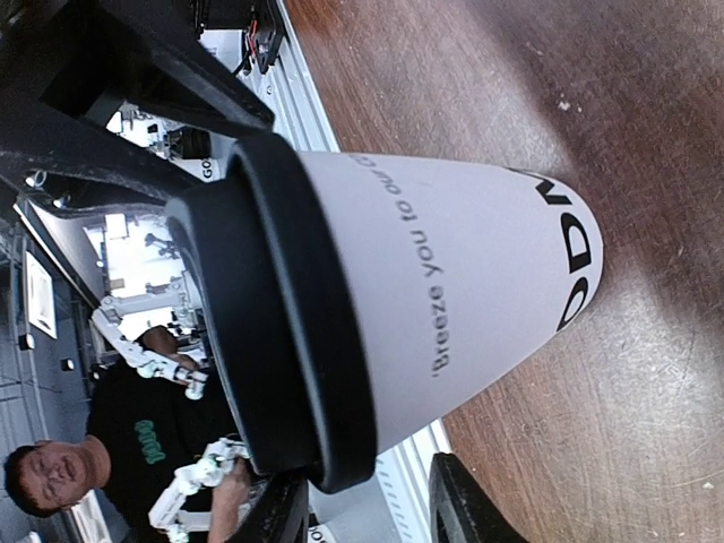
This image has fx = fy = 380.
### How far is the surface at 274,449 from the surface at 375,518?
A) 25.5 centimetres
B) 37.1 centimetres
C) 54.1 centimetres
B

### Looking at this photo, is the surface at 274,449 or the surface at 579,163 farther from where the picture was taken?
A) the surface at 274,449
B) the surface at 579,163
B

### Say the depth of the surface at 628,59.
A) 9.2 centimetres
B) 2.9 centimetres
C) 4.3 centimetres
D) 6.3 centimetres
A

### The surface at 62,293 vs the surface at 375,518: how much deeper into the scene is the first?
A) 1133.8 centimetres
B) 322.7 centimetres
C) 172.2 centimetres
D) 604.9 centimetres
B

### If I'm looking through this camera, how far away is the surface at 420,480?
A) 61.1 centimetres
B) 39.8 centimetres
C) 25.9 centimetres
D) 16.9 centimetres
C

